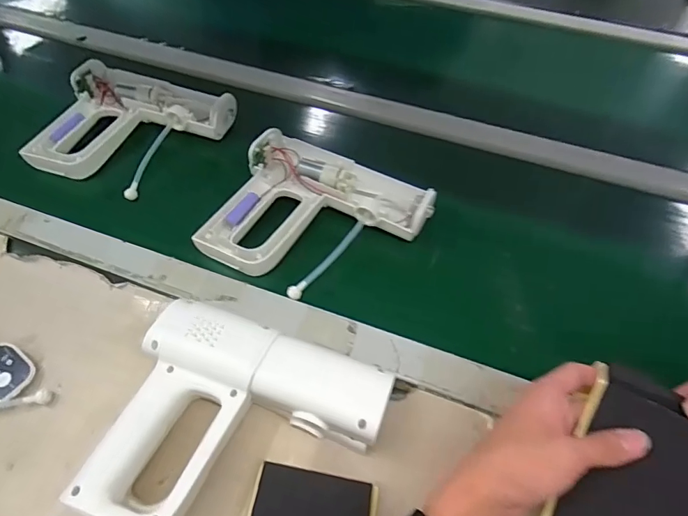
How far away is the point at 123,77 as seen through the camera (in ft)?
2.101

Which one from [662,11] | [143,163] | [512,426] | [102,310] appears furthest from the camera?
[662,11]

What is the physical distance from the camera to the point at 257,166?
541mm

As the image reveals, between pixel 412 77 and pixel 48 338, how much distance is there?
3.265 feet

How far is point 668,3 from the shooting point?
2.891 feet

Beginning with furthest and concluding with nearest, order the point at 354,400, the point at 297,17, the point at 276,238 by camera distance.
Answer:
1. the point at 297,17
2. the point at 276,238
3. the point at 354,400

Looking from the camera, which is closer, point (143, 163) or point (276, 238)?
point (276, 238)

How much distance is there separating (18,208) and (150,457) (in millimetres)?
354

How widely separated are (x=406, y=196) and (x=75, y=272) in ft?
1.199

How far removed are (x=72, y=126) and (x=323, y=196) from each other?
1.104ft

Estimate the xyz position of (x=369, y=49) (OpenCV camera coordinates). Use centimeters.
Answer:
(6.1, -50.7, 112.8)

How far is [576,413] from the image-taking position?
1.163ft

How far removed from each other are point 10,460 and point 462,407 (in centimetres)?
38.7

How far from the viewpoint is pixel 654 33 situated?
0.844m

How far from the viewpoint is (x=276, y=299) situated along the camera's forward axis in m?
0.461

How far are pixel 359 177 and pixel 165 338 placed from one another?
11.02 inches

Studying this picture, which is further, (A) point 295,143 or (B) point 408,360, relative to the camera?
(A) point 295,143

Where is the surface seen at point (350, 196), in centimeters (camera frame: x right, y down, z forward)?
(0.7, -7.1, 53.8)

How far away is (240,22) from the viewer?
111.6 cm

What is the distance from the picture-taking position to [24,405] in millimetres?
399

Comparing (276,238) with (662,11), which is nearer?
(276,238)

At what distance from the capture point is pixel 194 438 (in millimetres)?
366

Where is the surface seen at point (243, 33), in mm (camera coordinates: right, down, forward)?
(-250, -555, 1132)
